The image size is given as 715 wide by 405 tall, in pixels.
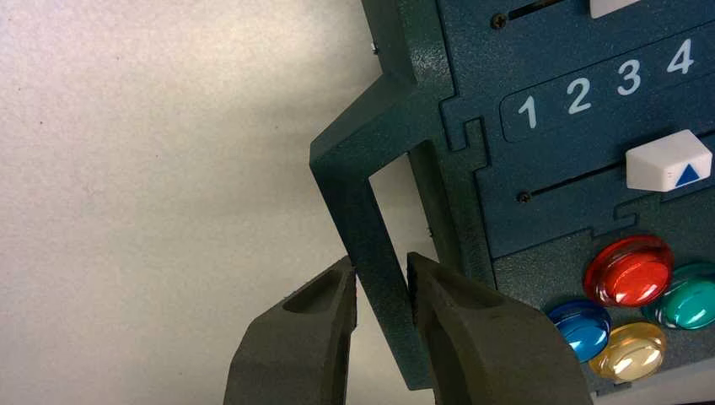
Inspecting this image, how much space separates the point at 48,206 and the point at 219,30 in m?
0.141

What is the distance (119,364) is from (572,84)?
0.319 metres

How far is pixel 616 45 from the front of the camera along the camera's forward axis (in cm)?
10.2

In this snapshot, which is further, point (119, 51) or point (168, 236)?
point (168, 236)

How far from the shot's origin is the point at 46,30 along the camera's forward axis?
6.61 inches

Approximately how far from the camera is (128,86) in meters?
0.181

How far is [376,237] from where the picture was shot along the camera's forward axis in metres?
0.126

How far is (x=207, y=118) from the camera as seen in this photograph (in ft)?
0.630

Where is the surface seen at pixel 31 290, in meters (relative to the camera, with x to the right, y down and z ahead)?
(-0.204, 0.055, 0.228)

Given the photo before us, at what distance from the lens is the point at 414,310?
0.436 ft

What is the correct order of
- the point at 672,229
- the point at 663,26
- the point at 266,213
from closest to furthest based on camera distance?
the point at 663,26
the point at 672,229
the point at 266,213

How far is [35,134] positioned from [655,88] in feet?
0.879

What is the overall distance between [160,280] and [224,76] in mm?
138

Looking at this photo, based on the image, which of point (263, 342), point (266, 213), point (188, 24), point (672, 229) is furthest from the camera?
point (266, 213)

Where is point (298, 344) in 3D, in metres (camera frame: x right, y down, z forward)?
(-0.012, 0.028, 0.074)

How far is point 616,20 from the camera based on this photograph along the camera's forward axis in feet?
0.325

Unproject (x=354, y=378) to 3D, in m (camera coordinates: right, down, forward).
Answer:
(-0.001, 0.139, 0.291)

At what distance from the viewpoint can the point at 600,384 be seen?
0.174 metres

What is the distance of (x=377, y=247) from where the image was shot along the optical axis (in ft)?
0.419

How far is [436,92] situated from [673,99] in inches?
2.97

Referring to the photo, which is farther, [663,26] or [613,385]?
[613,385]

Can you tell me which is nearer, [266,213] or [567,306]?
[567,306]

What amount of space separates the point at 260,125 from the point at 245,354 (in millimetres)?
148
